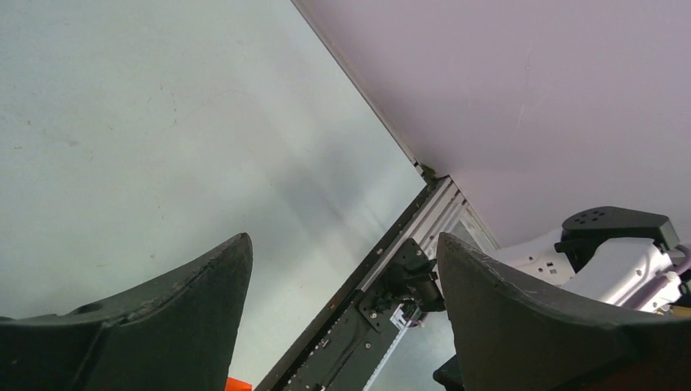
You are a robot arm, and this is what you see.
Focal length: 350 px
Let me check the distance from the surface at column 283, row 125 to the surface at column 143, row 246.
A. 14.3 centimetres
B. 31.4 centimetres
B
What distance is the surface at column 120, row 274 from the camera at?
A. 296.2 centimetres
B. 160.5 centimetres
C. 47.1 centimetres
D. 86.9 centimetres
C
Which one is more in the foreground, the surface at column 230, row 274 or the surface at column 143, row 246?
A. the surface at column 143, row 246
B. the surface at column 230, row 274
B
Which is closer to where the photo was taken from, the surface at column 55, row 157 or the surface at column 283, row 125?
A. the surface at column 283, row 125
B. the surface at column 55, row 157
B
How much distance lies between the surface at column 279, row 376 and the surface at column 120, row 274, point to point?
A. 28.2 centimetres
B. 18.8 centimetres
A
